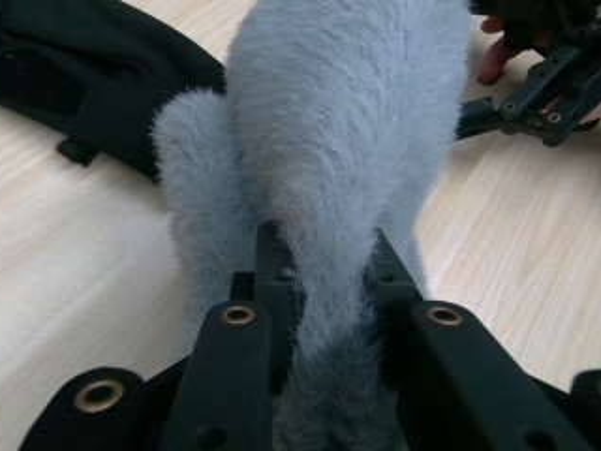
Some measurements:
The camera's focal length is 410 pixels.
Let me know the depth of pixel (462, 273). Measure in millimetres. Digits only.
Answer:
229
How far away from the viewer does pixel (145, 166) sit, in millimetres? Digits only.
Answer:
182
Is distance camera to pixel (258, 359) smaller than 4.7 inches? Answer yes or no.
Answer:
Yes
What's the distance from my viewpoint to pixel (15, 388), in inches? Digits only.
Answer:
5.7
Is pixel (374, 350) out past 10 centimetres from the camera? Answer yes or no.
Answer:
No
